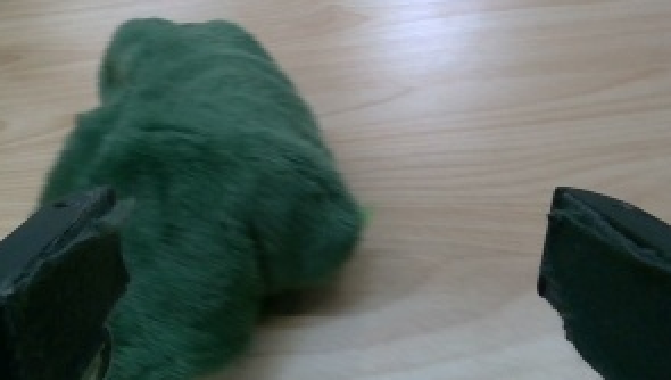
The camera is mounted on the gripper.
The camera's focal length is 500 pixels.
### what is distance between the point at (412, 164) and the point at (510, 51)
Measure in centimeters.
Somewhere around 9 cm.

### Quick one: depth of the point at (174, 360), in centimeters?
Maybe 15 cm.

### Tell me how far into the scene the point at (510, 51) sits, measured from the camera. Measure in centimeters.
26 cm or so.

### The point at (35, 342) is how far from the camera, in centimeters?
The camera is 6 cm from the point at (35, 342).

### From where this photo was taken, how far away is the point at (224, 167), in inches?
6 in or so.

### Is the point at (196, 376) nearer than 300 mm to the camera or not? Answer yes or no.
Yes

